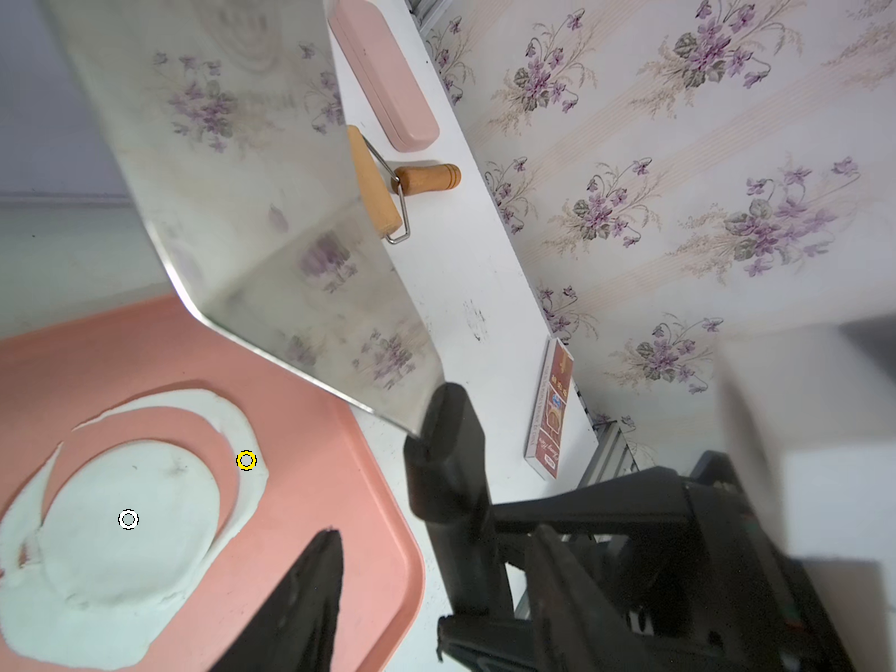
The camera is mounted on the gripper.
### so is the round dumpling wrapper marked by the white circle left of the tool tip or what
Yes.

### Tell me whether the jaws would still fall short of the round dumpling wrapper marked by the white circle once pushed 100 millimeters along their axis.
No.

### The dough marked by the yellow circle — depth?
241 millimeters.

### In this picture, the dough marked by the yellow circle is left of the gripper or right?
Left.

